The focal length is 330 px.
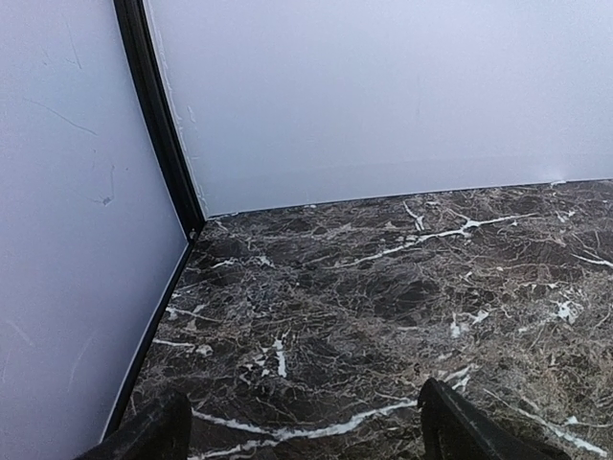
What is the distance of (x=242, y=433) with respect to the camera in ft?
0.667

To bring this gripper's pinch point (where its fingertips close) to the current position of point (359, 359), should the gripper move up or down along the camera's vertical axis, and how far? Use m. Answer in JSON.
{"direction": "down", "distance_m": 0.047}

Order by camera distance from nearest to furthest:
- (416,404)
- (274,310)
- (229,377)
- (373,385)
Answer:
(416,404), (373,385), (229,377), (274,310)

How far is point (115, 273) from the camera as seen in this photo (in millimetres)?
321

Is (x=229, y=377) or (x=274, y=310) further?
(x=274, y=310)

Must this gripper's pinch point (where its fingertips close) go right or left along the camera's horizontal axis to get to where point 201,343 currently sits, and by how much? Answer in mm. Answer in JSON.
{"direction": "left", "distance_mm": 91}

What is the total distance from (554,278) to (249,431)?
317mm

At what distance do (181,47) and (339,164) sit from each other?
0.278 m

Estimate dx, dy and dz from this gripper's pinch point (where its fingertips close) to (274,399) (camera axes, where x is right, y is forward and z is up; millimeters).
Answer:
(-21, 133, -72)

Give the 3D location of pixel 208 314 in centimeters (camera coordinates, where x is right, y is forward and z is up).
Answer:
(-9.0, 31.1, -8.3)

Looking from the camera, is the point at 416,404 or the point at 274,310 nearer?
the point at 416,404

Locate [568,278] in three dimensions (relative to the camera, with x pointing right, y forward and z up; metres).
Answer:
(0.279, 0.257, -0.048)

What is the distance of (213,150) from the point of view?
0.459m

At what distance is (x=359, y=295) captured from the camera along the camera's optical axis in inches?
11.95

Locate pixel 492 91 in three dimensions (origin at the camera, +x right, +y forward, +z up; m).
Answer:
(0.275, 0.381, 0.198)

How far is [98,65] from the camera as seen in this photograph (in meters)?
0.302

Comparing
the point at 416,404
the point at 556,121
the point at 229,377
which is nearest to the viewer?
the point at 416,404

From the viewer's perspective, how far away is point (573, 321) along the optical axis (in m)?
0.216

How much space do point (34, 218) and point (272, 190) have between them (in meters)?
0.333

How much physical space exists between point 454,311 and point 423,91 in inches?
11.50

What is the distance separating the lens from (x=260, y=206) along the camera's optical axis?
0.506 meters

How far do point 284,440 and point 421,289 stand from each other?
18.3 cm

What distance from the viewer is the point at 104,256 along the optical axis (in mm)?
308

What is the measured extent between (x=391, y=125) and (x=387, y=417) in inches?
14.27

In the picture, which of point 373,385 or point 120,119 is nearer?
point 373,385

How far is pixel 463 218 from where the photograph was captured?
0.375 meters

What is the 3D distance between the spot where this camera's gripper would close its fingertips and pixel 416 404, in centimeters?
15.2
